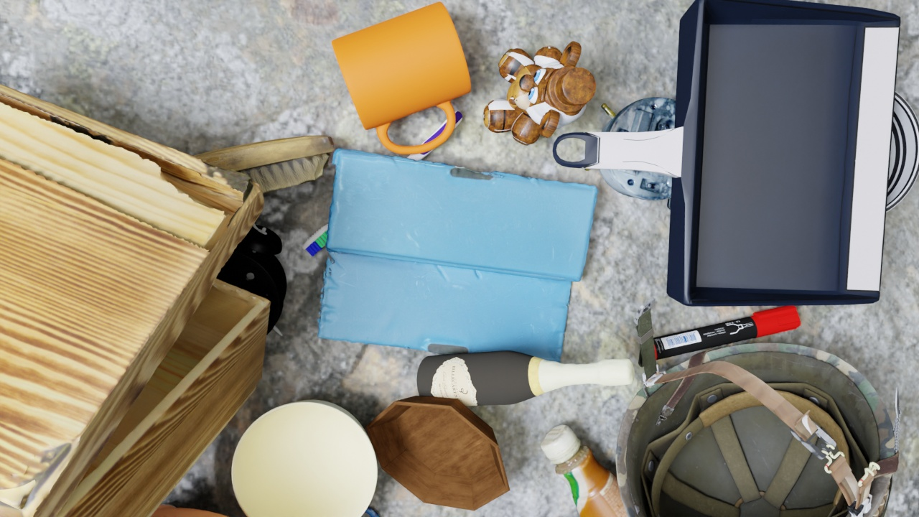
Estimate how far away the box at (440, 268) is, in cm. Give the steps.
Opposite edges: (326, 241), (581, 277)
True size ~ 22.9 cm
Size in the image = sqrt((581 - 326)**2 + (277 - 241)**2) = 258 px
Focal length ~ 660 px
Distance from the camera = focal length * true size / size in the image = 660 * 22.9 / 258 = 58.6 cm
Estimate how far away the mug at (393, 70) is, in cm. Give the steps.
Opposite edges: (387, 20), (434, 149)
True size ~ 11.7 cm
Size in the image = sqrt((434 - 387)**2 + (149 - 20)**2) = 137 px
Distance from the camera = focal length * true size / size in the image = 660 * 11.7 / 137 = 56.4 cm
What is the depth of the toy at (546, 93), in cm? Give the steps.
Opposite edges: (490, 101), (588, 101)
True size ~ 8.2 cm
Size in the image = 588 - 490 = 98 px
Distance from the camera = focal length * true size / size in the image = 660 * 8.2 / 98 = 55.2 cm
